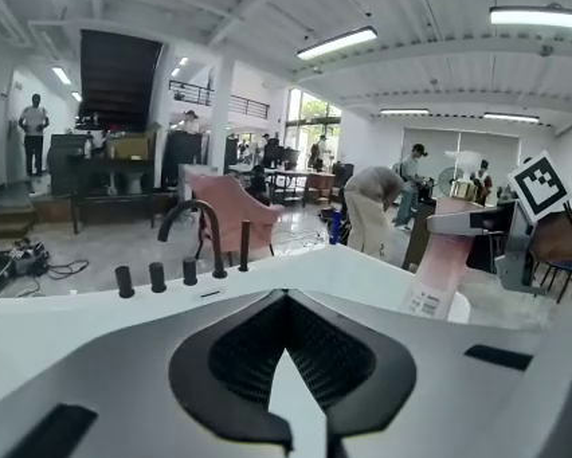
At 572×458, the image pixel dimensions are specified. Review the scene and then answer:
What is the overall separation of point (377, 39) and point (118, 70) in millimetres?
4176

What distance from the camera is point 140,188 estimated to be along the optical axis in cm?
261.0

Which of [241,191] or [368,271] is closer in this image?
[368,271]

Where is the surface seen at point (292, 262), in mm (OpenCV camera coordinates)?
(27, 154, 931)

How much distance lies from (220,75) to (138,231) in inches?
104.04

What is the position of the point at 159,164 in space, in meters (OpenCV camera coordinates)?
(-1.981, -0.935, 2.707)

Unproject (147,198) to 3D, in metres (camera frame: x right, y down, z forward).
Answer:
(-1.877, -0.352, 2.389)

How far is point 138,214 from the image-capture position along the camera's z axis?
2.543 meters

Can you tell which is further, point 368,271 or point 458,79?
point 458,79

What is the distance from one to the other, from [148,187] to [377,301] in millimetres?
2738

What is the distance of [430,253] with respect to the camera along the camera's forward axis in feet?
0.877

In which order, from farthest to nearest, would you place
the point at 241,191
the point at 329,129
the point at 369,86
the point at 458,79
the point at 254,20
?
the point at 329,129 → the point at 369,86 → the point at 458,79 → the point at 254,20 → the point at 241,191

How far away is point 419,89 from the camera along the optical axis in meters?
3.189

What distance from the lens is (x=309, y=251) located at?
3.325 feet

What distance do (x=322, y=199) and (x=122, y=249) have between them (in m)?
4.368

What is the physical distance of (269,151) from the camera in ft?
13.802

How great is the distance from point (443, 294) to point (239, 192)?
47.96 inches

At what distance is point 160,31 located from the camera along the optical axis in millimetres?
1626

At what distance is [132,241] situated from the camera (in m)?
1.910

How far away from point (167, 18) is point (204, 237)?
3019mm

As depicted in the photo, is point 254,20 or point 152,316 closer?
point 152,316

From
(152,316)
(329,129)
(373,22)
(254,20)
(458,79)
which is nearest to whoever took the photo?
(152,316)

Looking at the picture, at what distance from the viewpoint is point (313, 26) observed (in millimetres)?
1851
